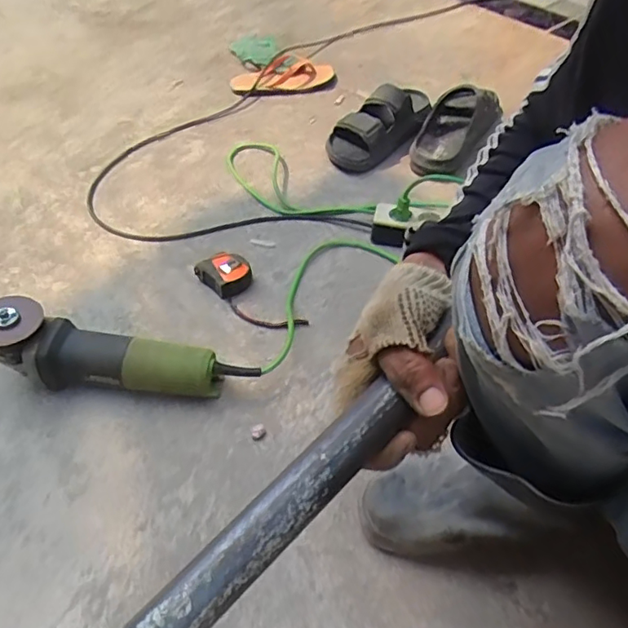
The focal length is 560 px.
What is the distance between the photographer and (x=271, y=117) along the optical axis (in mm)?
1166

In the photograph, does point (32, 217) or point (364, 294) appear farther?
point (32, 217)

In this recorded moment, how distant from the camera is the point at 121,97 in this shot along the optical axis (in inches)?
46.14

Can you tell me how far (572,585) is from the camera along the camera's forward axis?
0.536 meters

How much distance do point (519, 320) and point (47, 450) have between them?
23.29 inches

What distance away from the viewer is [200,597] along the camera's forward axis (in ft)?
0.873

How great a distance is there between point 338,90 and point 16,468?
3.236ft

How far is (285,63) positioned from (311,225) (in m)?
0.549

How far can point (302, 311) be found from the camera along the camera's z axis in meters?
0.788

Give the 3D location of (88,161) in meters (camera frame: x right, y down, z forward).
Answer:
(-0.414, -0.281, 1.020)

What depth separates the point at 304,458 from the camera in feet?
1.004

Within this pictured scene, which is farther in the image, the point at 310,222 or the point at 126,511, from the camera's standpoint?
the point at 310,222

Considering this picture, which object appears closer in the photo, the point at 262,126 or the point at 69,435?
the point at 69,435

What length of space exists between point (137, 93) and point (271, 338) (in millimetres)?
730

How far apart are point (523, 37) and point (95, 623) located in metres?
1.421

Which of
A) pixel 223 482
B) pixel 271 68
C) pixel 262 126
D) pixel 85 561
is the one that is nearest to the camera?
pixel 85 561

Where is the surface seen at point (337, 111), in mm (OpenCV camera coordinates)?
(50, -439, 1204)

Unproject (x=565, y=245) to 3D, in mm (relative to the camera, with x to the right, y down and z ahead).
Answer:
(91, -25, 201)

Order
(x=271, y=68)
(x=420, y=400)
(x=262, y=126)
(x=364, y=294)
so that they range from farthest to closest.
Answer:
(x=271, y=68), (x=262, y=126), (x=364, y=294), (x=420, y=400)

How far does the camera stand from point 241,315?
2.545ft

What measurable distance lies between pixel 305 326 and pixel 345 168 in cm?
38.4

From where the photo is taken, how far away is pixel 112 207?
938mm

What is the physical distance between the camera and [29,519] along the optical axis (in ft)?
1.926
